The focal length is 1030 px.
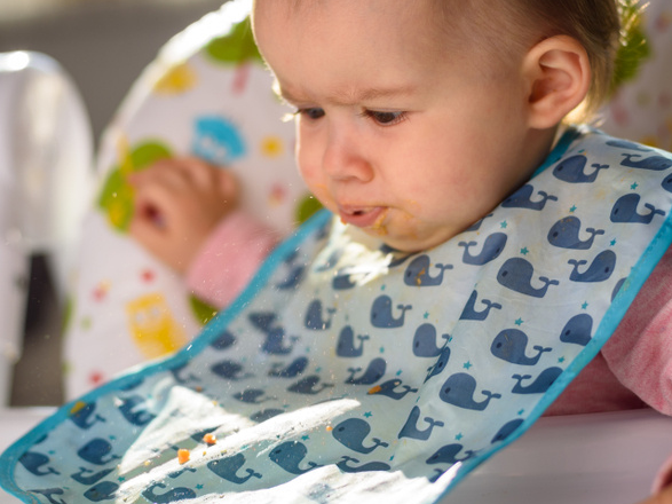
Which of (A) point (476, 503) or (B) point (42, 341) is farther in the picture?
(B) point (42, 341)

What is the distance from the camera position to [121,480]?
1.76 feet

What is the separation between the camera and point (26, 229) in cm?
82

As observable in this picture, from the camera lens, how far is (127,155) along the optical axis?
0.86 meters

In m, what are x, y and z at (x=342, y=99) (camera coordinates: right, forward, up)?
(0.00, 0.57, 0.09)

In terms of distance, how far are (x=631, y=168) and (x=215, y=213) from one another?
0.37 meters

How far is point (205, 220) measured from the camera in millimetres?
817

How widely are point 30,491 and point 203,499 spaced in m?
0.09

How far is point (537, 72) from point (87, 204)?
1.45ft

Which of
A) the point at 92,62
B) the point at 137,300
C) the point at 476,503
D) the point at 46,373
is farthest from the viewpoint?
the point at 92,62

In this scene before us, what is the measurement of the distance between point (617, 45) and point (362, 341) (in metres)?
0.25

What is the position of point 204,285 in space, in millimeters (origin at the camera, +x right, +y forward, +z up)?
(-103, 807, -26)

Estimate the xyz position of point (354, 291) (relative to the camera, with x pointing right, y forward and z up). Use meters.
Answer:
(0.01, 0.66, -0.03)

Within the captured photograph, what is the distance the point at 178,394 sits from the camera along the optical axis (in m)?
0.63

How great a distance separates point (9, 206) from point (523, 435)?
454mm

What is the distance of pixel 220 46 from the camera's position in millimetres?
873

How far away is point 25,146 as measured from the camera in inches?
32.0

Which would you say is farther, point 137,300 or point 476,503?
point 137,300

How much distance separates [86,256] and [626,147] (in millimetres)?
442

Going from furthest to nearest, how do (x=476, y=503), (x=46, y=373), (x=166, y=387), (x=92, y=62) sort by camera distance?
(x=92, y=62) → (x=46, y=373) → (x=166, y=387) → (x=476, y=503)

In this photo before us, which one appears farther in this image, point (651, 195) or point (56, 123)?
point (56, 123)

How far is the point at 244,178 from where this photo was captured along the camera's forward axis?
0.85 m

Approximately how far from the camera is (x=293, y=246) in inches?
29.7
